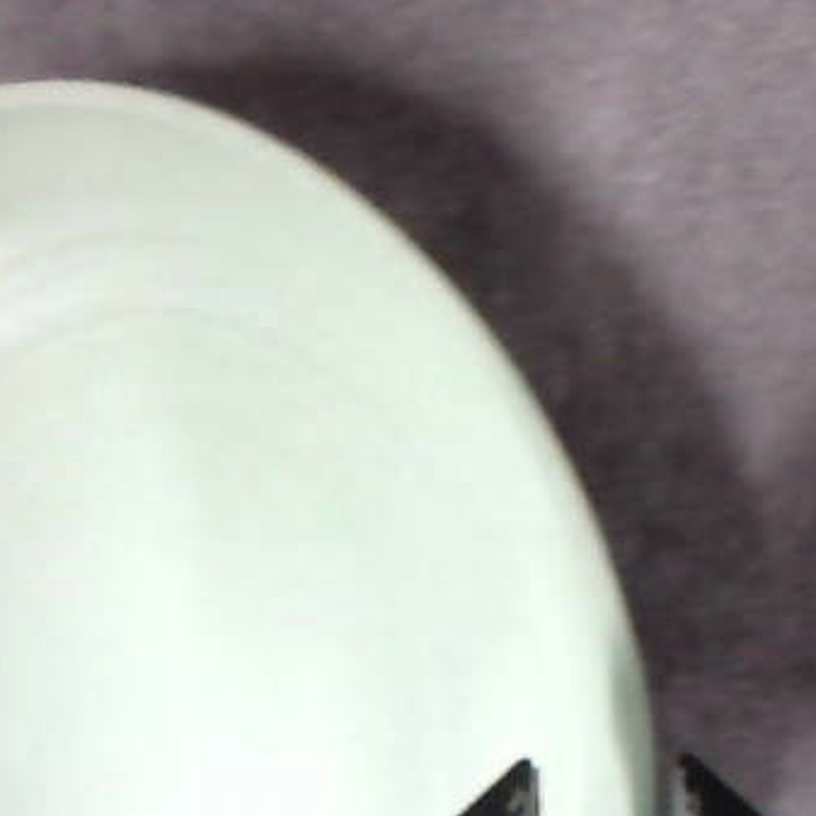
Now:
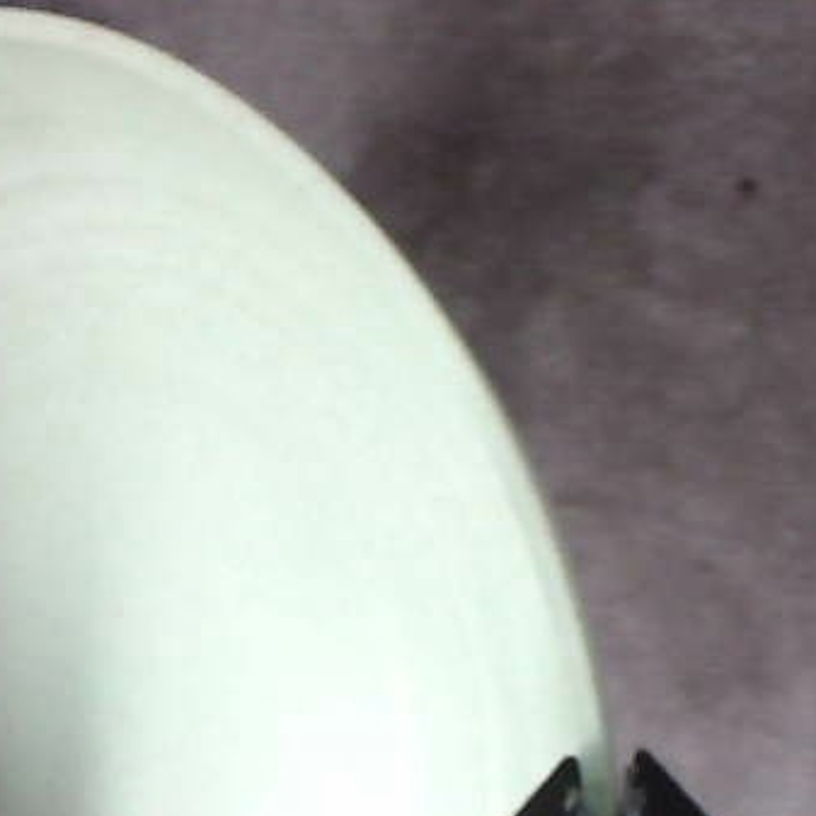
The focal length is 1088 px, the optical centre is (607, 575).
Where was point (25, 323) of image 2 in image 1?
out of view
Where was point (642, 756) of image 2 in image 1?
on the gripper
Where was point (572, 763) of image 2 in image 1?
on the gripper
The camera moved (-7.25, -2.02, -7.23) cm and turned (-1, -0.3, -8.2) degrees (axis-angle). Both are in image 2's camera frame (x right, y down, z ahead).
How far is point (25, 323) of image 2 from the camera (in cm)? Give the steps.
Match in image 1: out of view, so can't triangulate
Estimated depth: about 17.7 cm
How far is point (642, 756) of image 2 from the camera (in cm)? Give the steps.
Match in image 1: it moves with the camera, so can't triangulate
Estimated depth: about 13.1 cm
